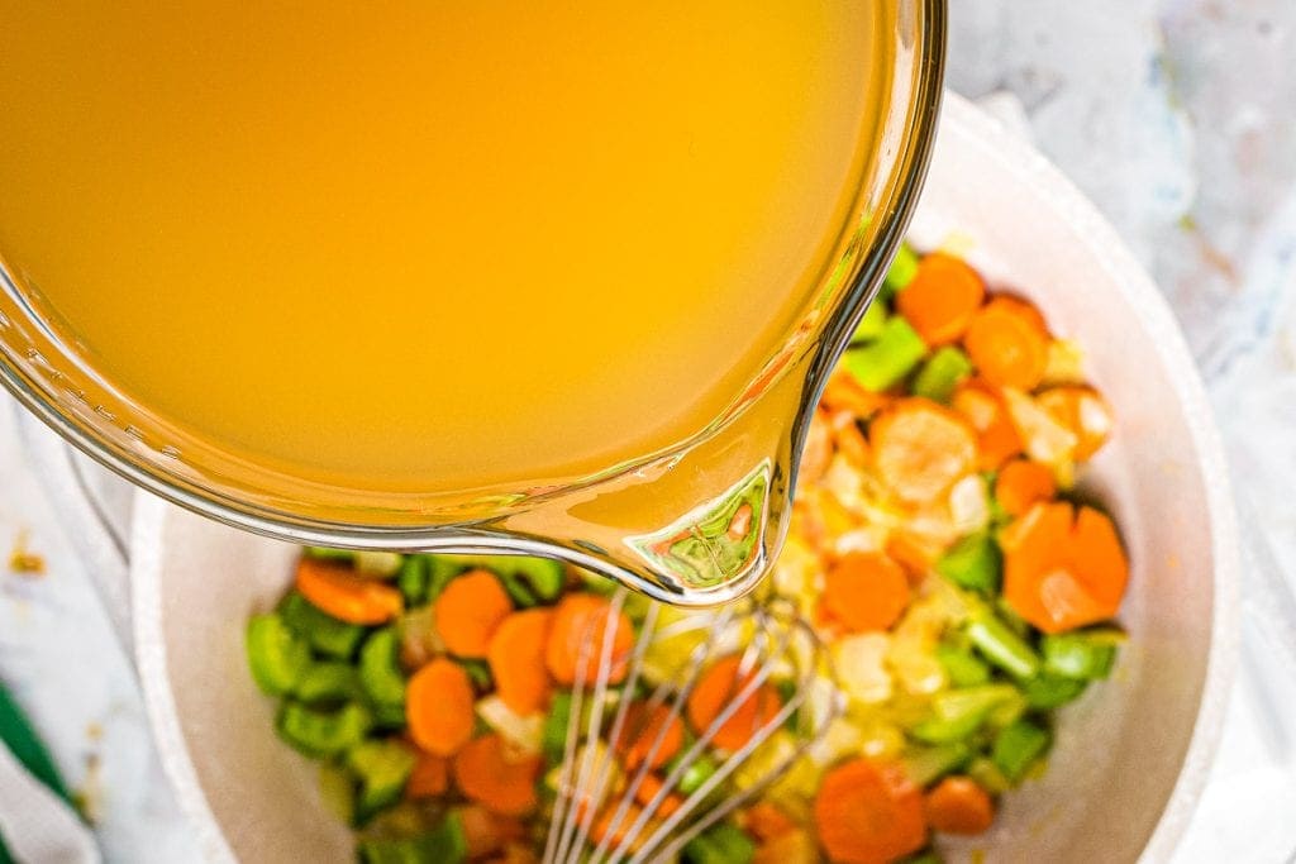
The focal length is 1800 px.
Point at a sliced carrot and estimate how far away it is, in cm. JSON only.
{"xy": [1063, 566], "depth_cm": 41.4}
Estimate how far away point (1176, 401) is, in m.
0.389
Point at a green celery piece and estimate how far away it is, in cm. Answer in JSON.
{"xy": [323, 728], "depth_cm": 42.0}
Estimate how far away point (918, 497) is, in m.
0.420
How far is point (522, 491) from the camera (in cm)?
27.8
